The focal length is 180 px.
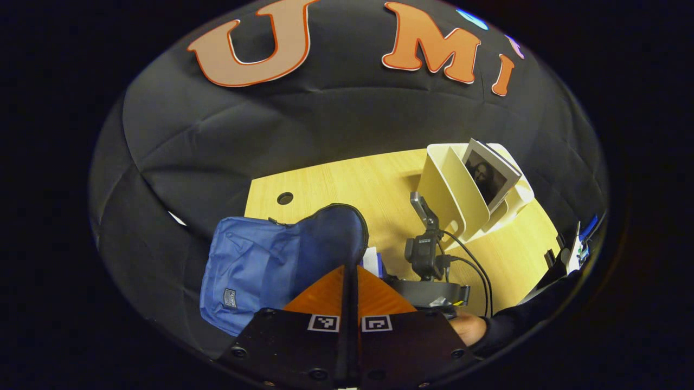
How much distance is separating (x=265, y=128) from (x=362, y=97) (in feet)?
0.979

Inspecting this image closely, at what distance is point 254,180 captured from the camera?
618 millimetres

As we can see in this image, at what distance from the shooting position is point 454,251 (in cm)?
38.4

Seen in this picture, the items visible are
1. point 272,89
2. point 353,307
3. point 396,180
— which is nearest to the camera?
point 353,307

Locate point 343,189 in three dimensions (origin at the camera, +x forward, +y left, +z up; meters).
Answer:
(0.562, 0.005, 0.036)

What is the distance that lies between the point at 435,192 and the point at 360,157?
0.351 metres

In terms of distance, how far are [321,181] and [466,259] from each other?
53.5 cm

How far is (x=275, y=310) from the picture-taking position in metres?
0.067

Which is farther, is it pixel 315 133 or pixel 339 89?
pixel 315 133

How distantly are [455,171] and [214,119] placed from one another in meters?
0.679

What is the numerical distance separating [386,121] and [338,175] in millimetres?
272

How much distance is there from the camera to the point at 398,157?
654 millimetres

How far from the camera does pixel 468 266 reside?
344mm

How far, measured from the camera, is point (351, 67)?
31.2 centimetres

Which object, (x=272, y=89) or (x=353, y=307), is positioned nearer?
(x=353, y=307)

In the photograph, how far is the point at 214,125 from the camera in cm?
34.6

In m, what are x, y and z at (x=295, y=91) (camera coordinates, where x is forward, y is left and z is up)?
(0.354, 0.127, 0.316)

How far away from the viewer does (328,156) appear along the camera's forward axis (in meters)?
0.607

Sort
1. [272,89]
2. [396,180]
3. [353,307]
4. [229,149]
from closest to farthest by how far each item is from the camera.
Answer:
[353,307] → [272,89] → [229,149] → [396,180]

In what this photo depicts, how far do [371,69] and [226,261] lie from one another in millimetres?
615

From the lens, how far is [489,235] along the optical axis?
0.388 meters

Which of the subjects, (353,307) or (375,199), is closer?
(353,307)

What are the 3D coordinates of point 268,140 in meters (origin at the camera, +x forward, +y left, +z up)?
(0.473, 0.239, 0.211)
